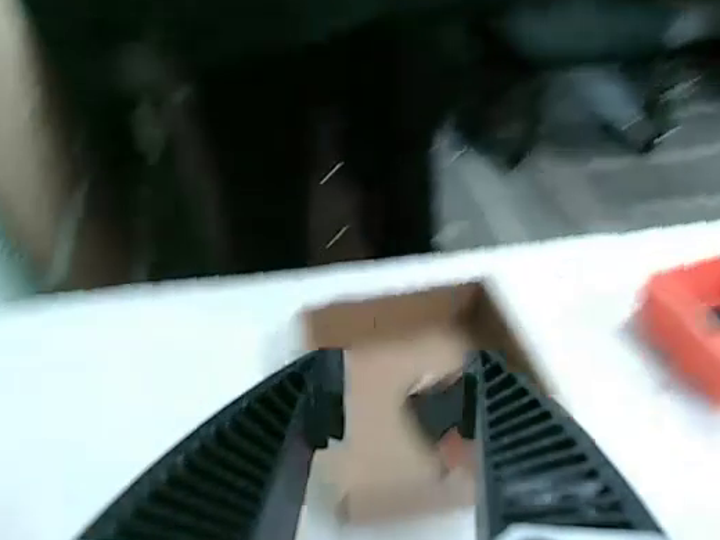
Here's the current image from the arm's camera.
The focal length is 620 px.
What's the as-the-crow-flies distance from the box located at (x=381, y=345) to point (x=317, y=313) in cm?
5.9
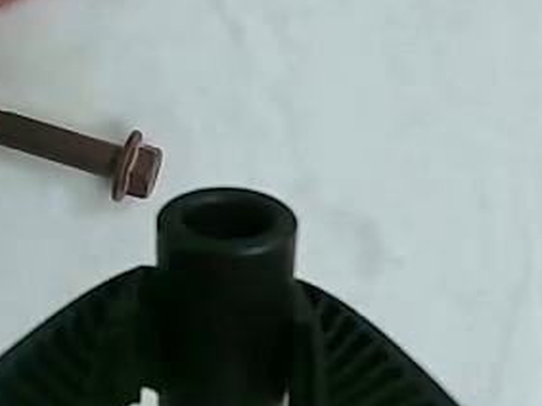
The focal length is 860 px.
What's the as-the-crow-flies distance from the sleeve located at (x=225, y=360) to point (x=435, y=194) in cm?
14.1
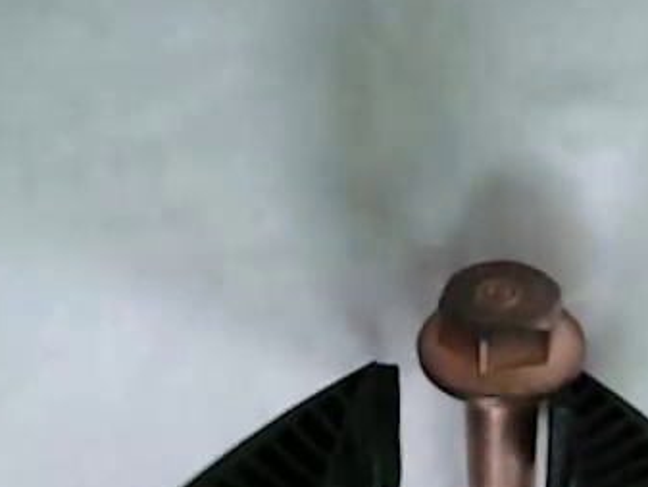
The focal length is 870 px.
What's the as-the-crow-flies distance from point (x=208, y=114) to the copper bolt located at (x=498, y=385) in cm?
5.1
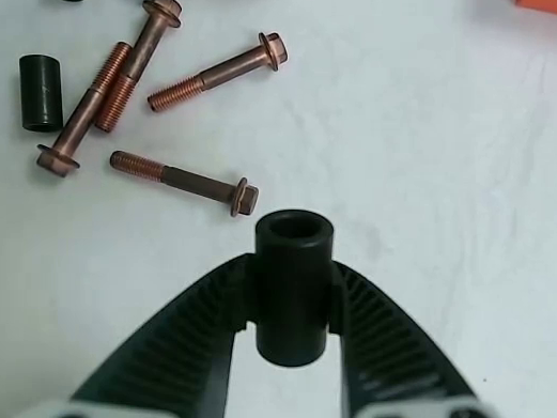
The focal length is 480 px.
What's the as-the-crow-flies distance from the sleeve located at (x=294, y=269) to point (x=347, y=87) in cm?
15.8
